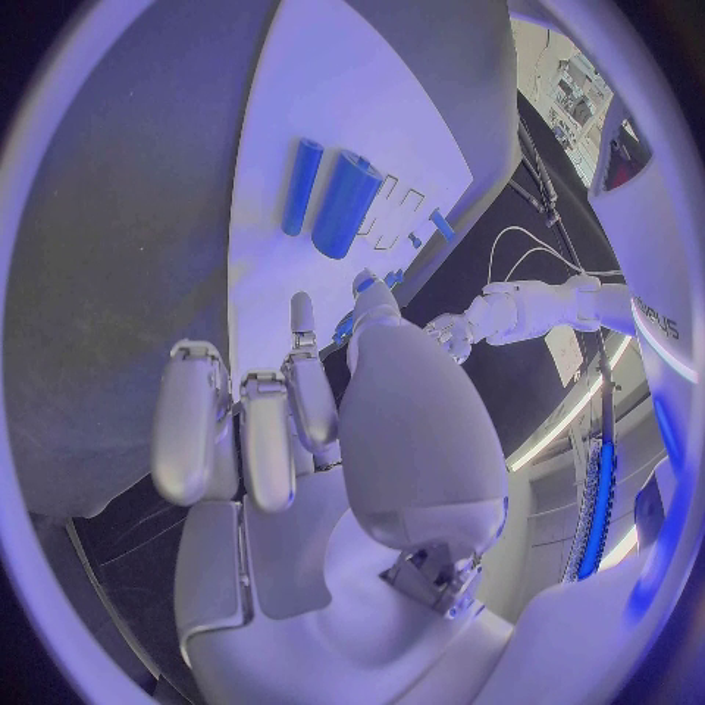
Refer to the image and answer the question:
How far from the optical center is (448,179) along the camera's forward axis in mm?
213

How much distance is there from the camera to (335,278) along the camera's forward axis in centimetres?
23.3

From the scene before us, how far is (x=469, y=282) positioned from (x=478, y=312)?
35.3 cm

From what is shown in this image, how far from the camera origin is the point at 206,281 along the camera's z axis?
11.6 centimetres

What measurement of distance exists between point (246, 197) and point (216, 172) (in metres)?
0.021

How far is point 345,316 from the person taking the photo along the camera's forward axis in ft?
1.204

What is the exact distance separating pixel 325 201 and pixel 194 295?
4.22 inches

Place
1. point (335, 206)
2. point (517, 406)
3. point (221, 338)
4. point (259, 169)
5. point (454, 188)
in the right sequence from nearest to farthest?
point (259, 169) → point (335, 206) → point (221, 338) → point (454, 188) → point (517, 406)

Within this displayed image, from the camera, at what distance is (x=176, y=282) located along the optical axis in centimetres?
9.7

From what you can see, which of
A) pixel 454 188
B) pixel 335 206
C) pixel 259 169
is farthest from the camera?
pixel 454 188

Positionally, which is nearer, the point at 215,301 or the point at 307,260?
the point at 215,301

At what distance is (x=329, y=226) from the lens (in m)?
0.127

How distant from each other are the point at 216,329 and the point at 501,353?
37.71 inches

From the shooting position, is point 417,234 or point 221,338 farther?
point 417,234

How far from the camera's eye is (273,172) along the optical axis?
3.57 inches

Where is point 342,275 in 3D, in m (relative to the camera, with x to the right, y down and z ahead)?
(-0.003, -0.076, 0.240)

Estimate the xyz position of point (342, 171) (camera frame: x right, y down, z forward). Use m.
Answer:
(-0.002, -0.089, 0.102)

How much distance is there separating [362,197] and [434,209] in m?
0.209

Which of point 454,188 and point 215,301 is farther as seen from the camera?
point 454,188

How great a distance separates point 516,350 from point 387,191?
870 millimetres

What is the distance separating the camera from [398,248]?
0.926 ft

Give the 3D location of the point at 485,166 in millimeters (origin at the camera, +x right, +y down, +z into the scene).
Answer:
(257, -273, 247)

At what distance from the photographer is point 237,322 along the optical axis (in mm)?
166
